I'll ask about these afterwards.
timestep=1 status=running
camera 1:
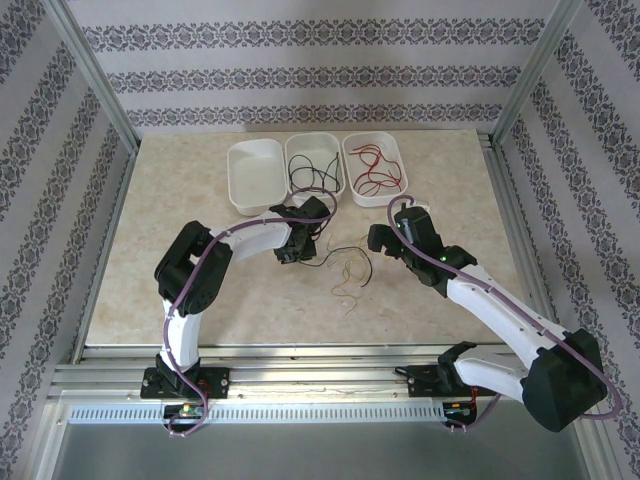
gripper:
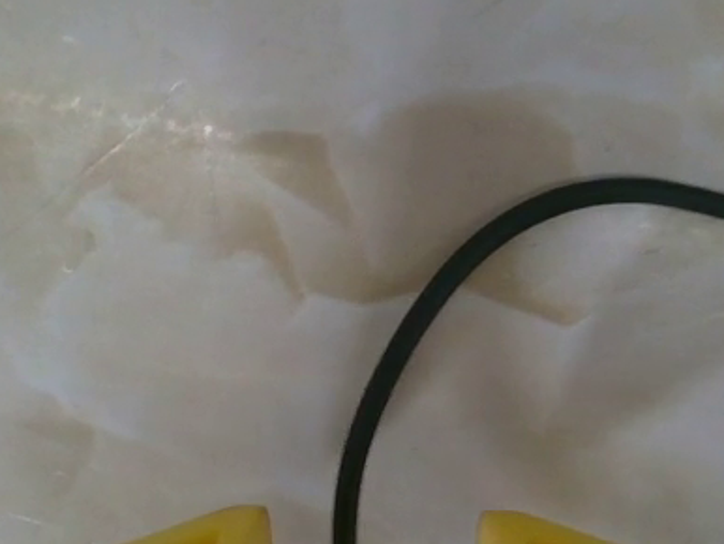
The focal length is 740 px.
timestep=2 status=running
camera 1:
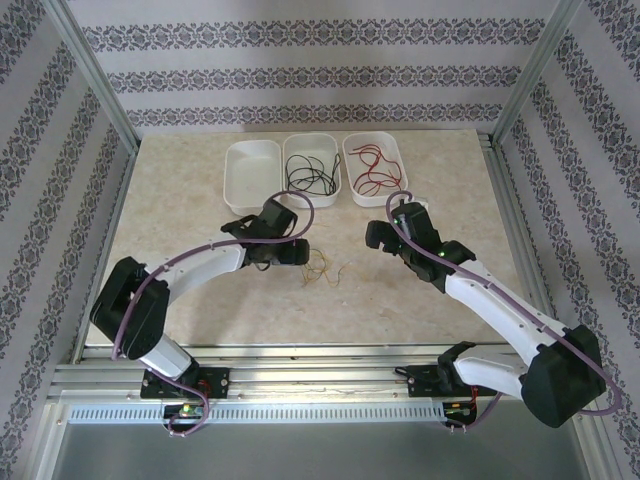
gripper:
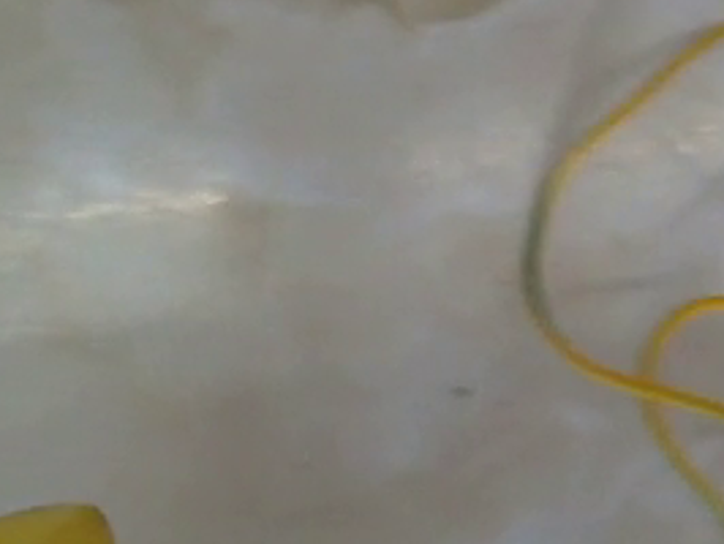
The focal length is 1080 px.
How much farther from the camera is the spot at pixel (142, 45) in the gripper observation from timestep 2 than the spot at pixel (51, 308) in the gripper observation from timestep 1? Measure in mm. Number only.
62
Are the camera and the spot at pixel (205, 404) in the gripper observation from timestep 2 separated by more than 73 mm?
yes
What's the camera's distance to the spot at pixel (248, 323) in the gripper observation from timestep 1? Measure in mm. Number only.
94
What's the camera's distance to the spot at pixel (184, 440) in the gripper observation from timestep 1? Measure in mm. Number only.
98
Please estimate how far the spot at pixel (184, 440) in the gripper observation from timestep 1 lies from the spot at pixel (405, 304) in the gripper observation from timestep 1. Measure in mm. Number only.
34
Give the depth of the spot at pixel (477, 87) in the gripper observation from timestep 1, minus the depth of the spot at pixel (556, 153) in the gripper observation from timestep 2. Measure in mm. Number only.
-72
